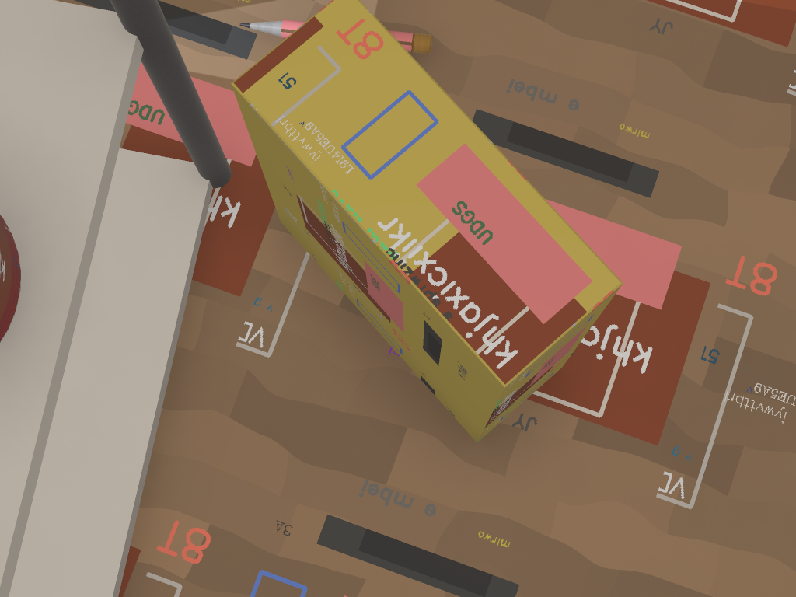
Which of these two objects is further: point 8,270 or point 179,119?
point 179,119

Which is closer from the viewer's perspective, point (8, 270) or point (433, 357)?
point (8, 270)

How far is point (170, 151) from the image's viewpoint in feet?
2.486

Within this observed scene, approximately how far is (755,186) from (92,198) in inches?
14.94

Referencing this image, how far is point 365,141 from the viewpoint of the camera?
53.3 centimetres

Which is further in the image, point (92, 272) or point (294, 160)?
point (92, 272)

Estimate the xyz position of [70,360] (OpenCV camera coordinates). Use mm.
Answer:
(-169, 32, 721)

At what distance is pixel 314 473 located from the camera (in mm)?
723

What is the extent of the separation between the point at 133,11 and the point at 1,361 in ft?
0.454

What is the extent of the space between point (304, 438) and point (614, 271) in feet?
0.609

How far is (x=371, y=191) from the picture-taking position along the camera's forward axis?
0.529m

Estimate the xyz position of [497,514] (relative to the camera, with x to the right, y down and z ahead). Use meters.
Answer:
(0.051, 0.111, 0.718)

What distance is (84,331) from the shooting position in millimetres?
724

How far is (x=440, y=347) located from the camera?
1.911ft

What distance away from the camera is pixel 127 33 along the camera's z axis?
1.781ft

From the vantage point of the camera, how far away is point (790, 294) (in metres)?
0.740

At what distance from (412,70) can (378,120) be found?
24mm
